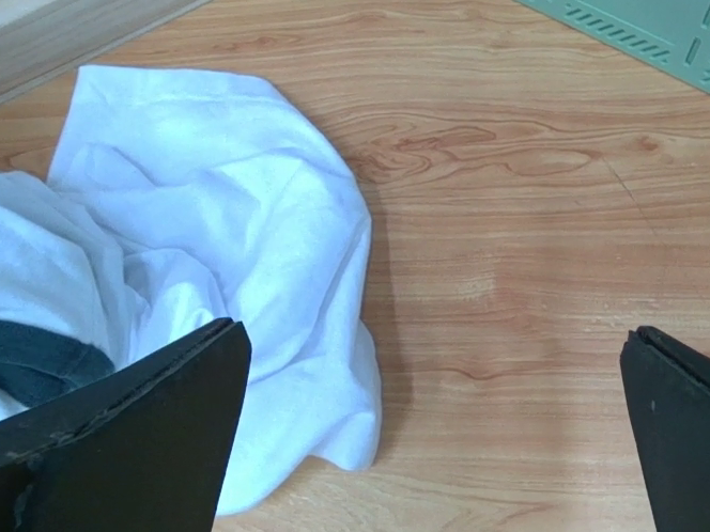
What lateral offset do the fingertips have to make up to be aligned with the white cloth seen at x=194, y=222? I need it in centimetres.
Answer: left 12.3 centimeters
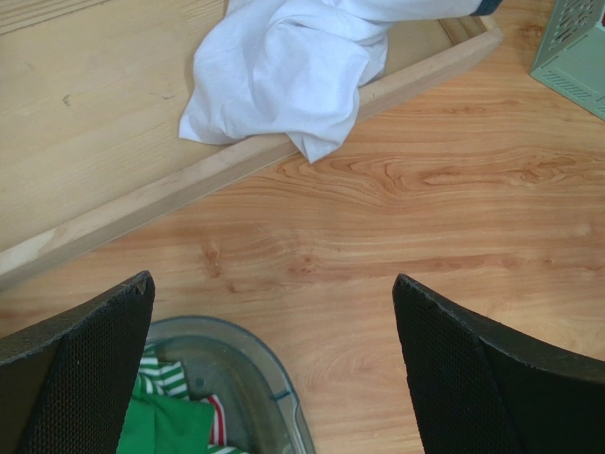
What lateral offset do the fingertips have to make up to be aligned with the white cloth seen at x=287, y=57? I need it in centimetres.
Answer: right 0.9 centimeters
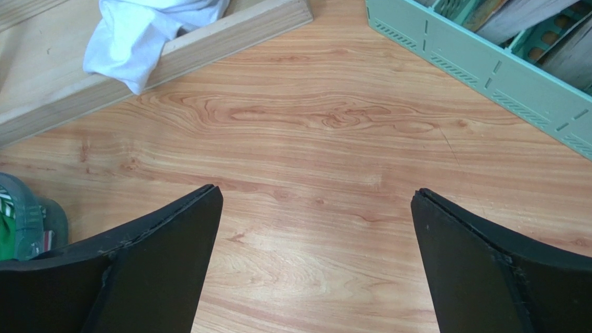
What lateral offset do the fingertips have to make up to be aligned with the white cloth seen at x=149, y=7? I need it in centimetres.
Answer: left 21.3 centimeters
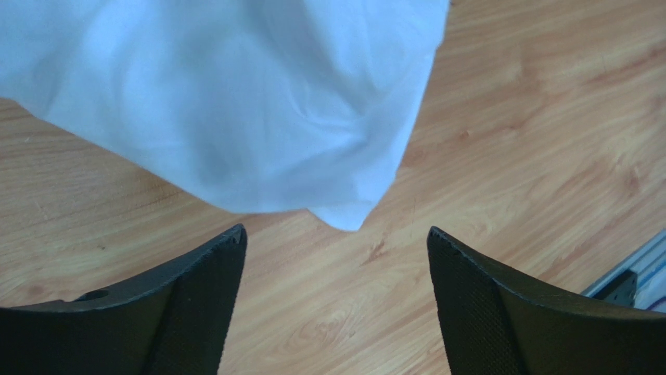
What lateral offset do the fingertips have to make up to be aligned with the white cloth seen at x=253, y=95? I need it in centimetres.
Answer: left 3.8 centimeters
